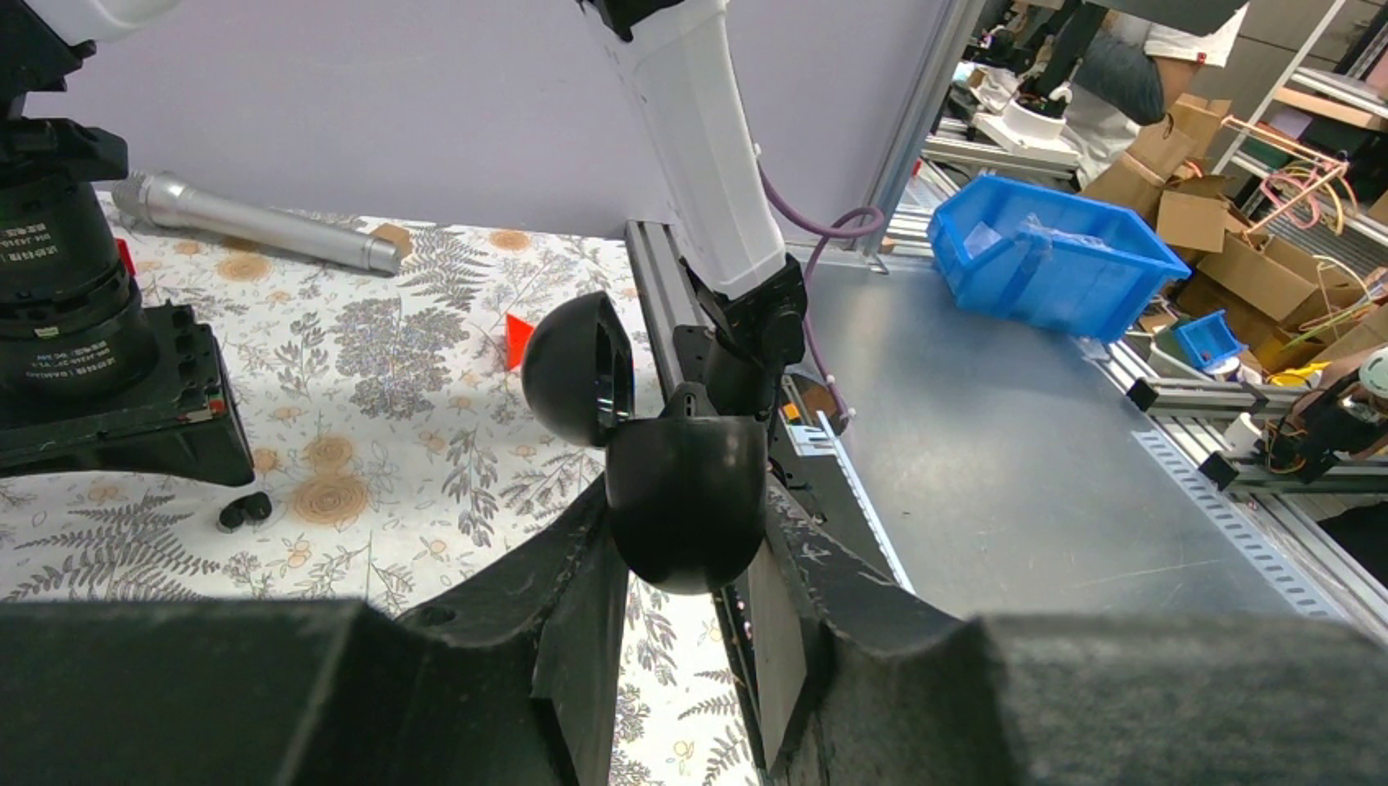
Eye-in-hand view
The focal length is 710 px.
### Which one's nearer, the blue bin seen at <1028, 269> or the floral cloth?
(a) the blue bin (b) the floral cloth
(b) the floral cloth

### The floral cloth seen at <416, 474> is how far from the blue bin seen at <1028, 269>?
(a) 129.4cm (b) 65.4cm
(b) 65.4cm

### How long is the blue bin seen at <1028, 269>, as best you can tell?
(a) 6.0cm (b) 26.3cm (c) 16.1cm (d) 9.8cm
(b) 26.3cm

